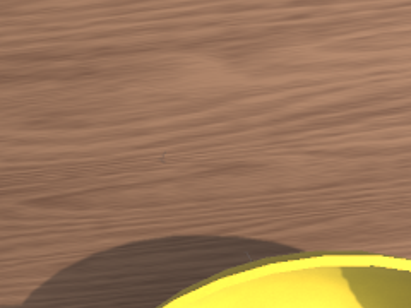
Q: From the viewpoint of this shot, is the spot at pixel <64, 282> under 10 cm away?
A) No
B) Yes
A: A
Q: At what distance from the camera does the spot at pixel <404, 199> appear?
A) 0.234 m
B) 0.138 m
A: B
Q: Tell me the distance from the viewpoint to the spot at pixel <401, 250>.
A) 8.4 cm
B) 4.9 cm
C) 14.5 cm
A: C
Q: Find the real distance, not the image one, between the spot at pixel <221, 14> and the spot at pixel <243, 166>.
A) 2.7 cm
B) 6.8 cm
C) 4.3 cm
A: C
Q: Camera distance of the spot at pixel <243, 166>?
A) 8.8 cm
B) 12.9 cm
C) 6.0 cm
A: B
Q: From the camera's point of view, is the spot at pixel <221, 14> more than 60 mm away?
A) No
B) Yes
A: B
